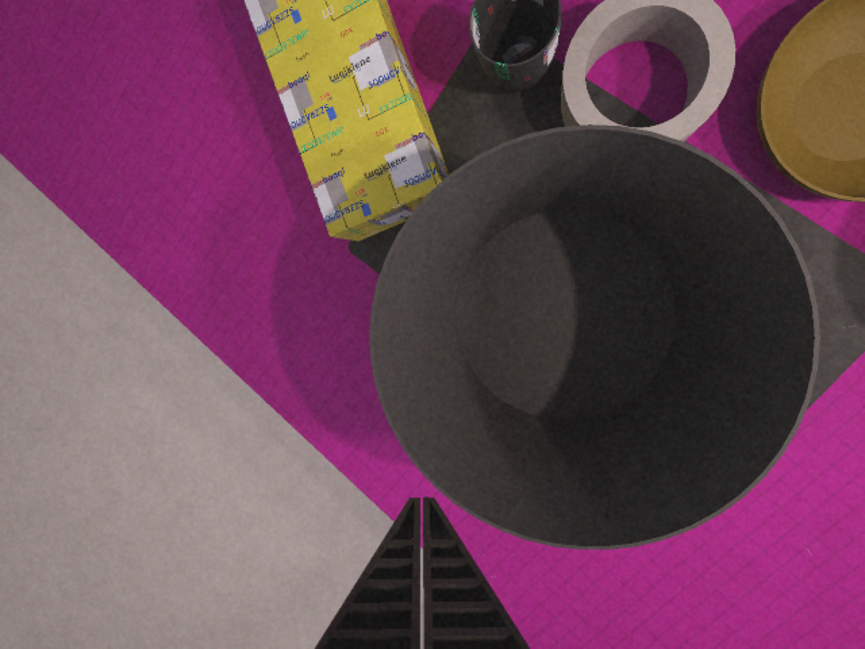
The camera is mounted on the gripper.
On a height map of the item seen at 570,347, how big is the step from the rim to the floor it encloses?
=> 156 mm.
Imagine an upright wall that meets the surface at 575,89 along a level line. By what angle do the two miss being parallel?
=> 90 deg.
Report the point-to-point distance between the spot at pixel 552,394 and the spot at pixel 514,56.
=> 273 mm.
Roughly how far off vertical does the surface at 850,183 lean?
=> 56 deg.
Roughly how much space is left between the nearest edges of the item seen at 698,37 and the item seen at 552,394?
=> 28 mm.
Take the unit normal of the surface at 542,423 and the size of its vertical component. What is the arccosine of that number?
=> 78 deg.
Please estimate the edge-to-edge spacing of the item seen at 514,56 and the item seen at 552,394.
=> 72 mm.
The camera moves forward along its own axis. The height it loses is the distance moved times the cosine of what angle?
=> 15 deg.
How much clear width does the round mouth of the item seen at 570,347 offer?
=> 207 mm.
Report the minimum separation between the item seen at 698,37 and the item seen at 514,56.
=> 8 mm.
